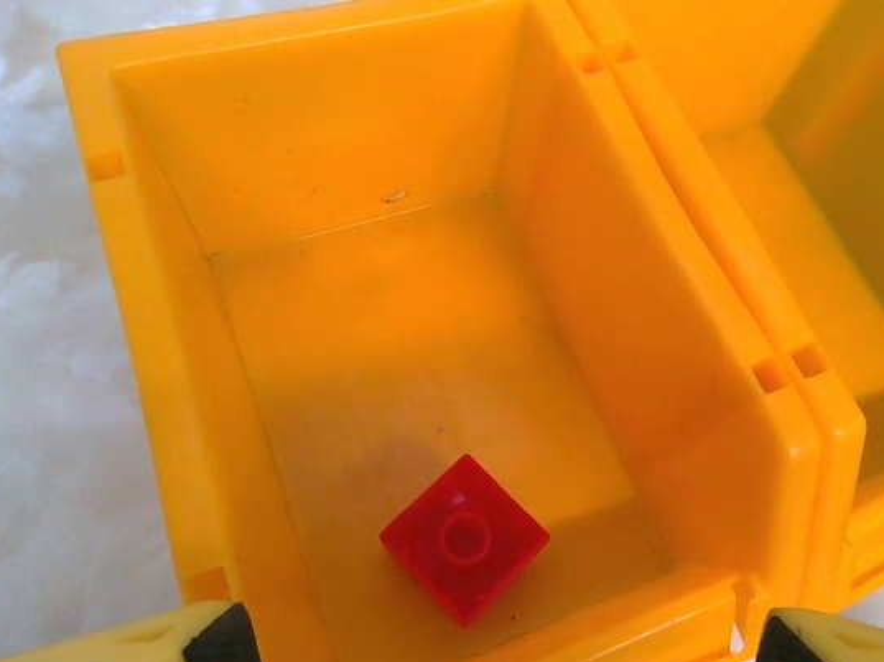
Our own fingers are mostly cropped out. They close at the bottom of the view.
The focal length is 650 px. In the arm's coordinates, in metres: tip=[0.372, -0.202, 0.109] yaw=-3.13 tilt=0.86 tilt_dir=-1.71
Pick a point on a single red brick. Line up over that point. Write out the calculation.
Single red brick: at (465, 537)
Going straight down, the gripper lands at: (447, 652)
Offset right in the picture ≈ 0.001 m
Offset up in the picture ≈ 0.028 m
Picture right, in the arm's axes = (cos(yaw), sin(yaw)) = (cos(-3.13), sin(-3.13)) = (-1.000, -0.012)
Picture up, in the arm's axes = (-sin(yaw), cos(yaw)) = (0.012, -1.000)
Move = offset right · picture right + offset up · picture up = 0.001 · (-1.000, -0.012) + 0.028 · (0.012, -1.000) = (-0.001, -0.028) m
Target = tip + move = (0.372, -0.202) + (-0.001, -0.028) = (0.371, -0.230) m
Distance to move = √((-0.001)² + (-0.028)²) = 0.028 m
Lined up before moving (within 0.02 m)? 0.028 ≥ 0.02, so no
